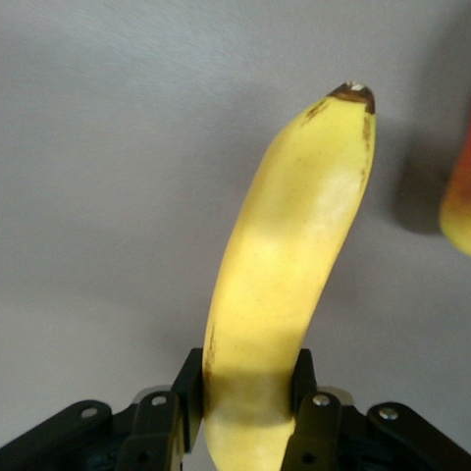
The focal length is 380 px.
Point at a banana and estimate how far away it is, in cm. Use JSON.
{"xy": [303, 198], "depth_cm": 11.4}
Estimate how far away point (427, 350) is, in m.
0.215
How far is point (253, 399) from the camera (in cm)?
13.1
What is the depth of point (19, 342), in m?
0.231
